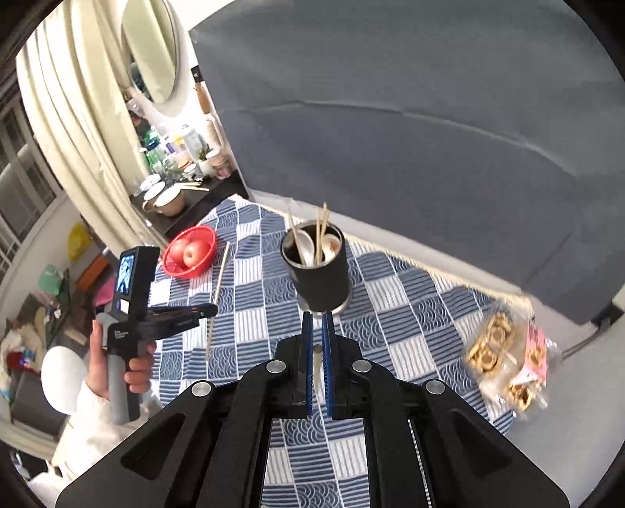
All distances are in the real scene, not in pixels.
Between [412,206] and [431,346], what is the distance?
286 mm

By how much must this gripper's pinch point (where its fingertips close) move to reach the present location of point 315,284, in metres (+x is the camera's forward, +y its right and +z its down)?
(0.263, 0.004, 0.004)

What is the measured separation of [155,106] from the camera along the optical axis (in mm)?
768

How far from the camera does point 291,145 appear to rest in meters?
0.549

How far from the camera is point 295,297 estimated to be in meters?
0.516

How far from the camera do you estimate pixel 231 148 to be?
2.349 feet

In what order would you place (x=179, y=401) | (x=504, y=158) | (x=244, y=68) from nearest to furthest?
(x=179, y=401) < (x=504, y=158) < (x=244, y=68)

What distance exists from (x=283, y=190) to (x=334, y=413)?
2.356 feet

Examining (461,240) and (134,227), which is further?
(134,227)

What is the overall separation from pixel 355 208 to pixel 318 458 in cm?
55.3

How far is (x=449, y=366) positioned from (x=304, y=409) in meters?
0.416

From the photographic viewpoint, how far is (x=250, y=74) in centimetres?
43.4

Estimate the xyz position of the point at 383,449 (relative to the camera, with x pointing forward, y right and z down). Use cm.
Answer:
(4.1, 1.6, 4.4)

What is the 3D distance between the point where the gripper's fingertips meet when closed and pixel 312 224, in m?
0.304

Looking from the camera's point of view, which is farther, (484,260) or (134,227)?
(134,227)

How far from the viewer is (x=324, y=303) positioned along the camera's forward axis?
442mm

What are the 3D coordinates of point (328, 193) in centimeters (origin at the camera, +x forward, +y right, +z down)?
(61.0, 4.4, -17.3)

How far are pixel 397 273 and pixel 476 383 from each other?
0.965 feet

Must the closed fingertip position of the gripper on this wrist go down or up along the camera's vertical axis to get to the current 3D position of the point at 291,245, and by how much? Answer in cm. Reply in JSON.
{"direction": "up", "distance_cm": 6.1}

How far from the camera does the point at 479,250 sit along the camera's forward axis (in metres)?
0.422

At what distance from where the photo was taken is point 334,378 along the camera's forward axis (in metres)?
0.074

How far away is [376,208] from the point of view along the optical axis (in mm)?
545

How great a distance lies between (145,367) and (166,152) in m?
1.018

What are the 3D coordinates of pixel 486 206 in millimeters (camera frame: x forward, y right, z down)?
(345, 318, -96)

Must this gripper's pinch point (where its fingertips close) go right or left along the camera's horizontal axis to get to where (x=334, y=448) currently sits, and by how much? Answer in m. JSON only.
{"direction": "right", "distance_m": 0.037}

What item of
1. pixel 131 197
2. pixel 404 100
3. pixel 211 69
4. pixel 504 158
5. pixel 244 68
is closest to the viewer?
pixel 504 158

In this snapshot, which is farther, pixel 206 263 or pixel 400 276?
pixel 206 263
